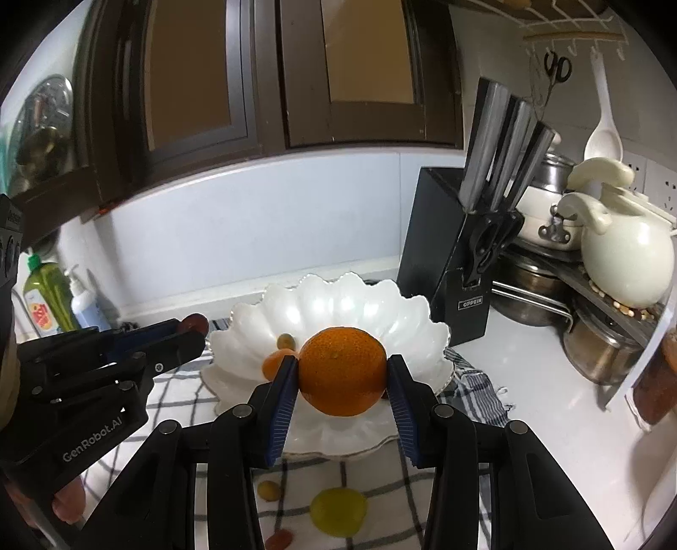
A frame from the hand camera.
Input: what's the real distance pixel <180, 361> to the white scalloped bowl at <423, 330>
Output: 26.9cm
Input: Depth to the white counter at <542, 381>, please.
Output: 26.3cm
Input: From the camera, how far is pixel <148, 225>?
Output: 33.4cm
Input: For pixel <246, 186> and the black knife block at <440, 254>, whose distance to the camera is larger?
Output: pixel <246, 186>
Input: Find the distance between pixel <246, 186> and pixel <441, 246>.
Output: 28.8cm
